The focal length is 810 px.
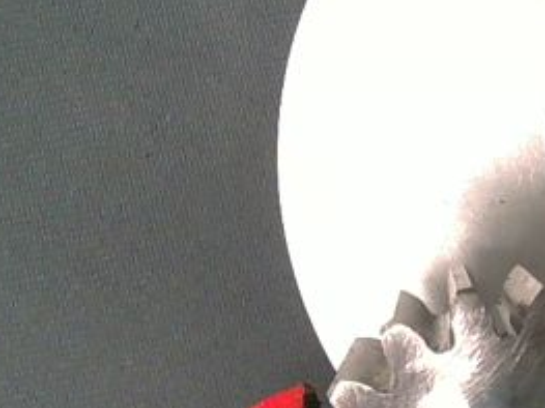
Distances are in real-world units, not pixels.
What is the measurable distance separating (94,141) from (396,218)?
0.173ft

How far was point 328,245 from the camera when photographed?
0.13 meters

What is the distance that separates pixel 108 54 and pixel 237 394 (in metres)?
0.06

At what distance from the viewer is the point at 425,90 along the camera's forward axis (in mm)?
128

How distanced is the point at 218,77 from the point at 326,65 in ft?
0.07

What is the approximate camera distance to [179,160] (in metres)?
0.14

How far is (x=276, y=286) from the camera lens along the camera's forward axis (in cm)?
13.5

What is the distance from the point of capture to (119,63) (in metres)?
0.14

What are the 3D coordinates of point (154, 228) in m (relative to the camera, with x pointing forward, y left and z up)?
(0.140, 0.019, -0.004)

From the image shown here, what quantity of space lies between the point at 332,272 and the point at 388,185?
0.054 feet

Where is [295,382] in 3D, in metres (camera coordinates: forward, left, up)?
(0.133, -0.004, -0.029)

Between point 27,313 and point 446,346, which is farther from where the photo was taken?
point 27,313

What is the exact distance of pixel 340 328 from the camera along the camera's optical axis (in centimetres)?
12.8

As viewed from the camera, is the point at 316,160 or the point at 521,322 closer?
the point at 521,322

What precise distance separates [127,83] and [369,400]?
8.2 centimetres

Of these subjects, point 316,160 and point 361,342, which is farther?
point 316,160

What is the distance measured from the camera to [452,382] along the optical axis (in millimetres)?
77

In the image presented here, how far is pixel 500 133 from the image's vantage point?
12.6cm

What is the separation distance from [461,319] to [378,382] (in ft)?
0.04

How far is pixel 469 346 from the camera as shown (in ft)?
0.25

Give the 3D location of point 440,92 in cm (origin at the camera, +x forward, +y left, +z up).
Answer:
(12.7, -2.7, 1.8)
